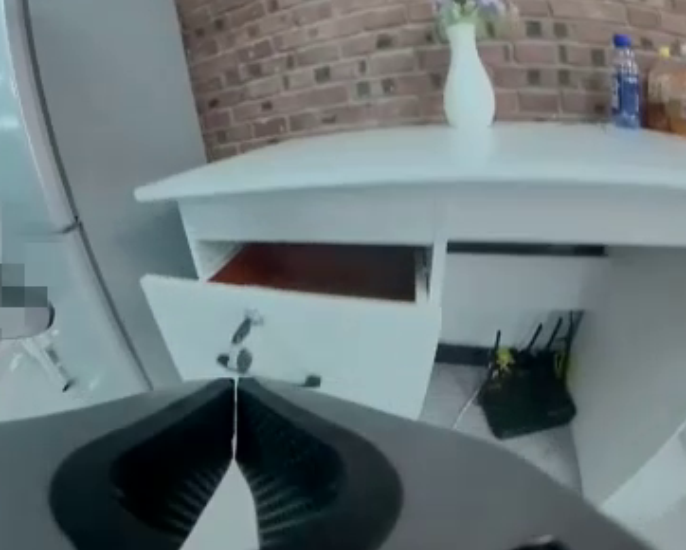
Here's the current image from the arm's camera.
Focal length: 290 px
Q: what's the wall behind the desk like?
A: It's a brick-patterned wall in reddish-brown tones.
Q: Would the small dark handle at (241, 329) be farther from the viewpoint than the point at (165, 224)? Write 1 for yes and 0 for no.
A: 0
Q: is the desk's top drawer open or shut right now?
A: partly open
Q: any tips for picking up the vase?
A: grip the narrow neck gently, keep it upright
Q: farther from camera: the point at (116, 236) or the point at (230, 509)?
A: point at (230, 509)
